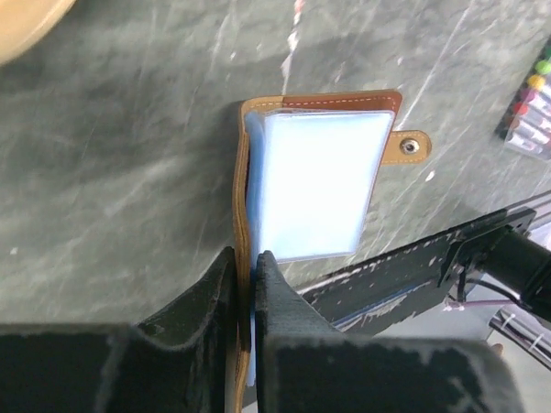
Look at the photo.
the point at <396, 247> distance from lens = 36 cm
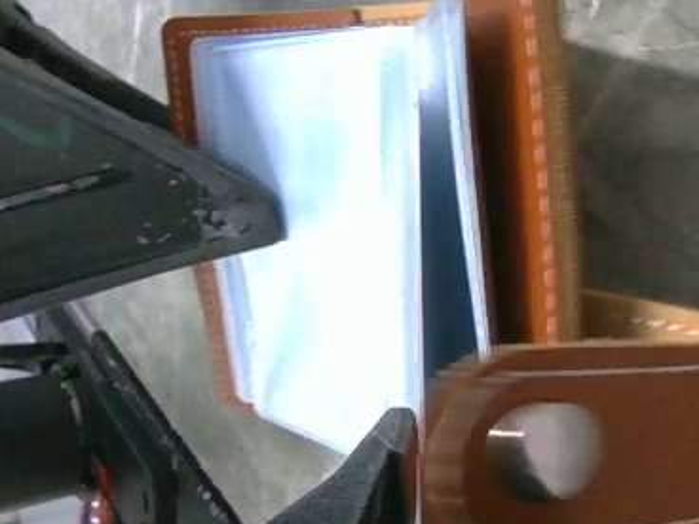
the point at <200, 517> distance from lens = 33 cm
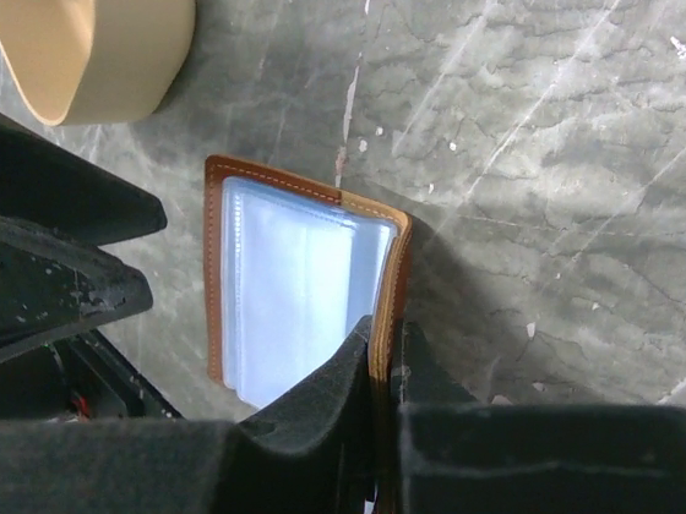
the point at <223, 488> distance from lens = 4 cm
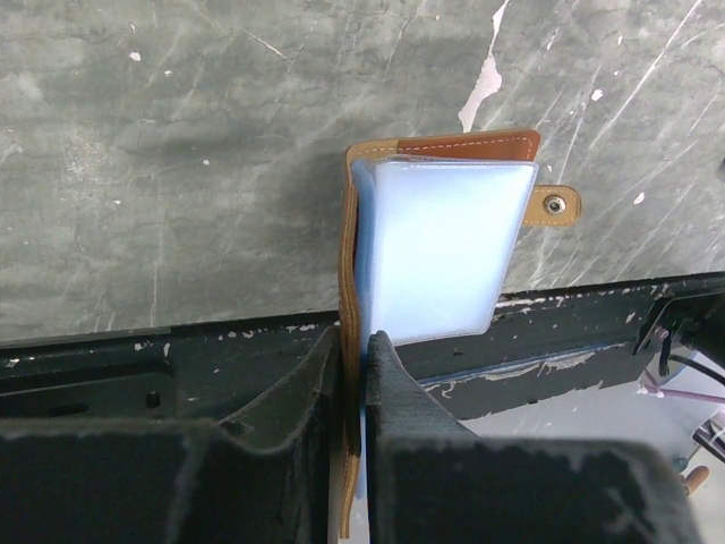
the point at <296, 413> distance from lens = 8 cm
